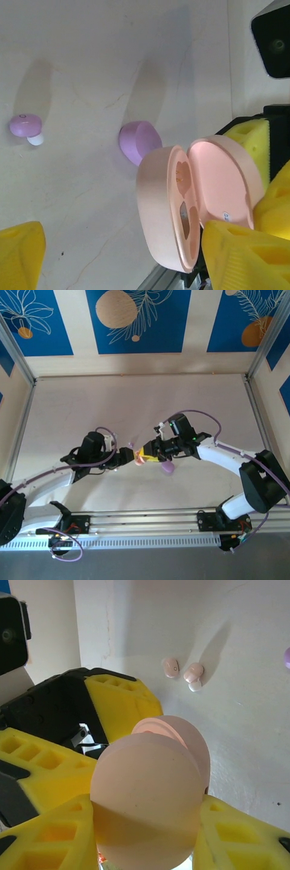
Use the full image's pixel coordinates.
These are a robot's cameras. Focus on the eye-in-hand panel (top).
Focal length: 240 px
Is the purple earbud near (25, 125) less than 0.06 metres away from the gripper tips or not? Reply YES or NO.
NO
